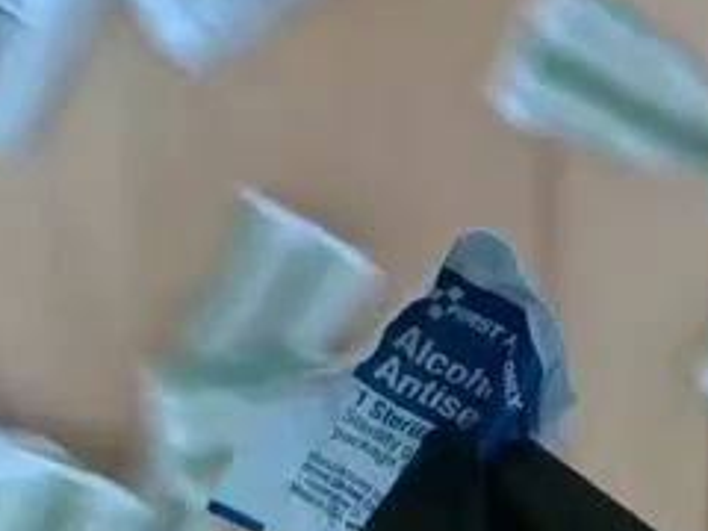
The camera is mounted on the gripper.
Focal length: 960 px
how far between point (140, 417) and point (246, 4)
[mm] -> They're about 93 mm apart.
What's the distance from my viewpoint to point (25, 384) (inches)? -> Looks like 8.3 in.
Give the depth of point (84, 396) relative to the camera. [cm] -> 21.3 cm or so.
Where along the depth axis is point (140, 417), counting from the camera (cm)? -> 21.5 cm or so.
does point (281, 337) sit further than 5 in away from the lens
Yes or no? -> Yes
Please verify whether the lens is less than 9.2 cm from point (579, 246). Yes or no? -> No
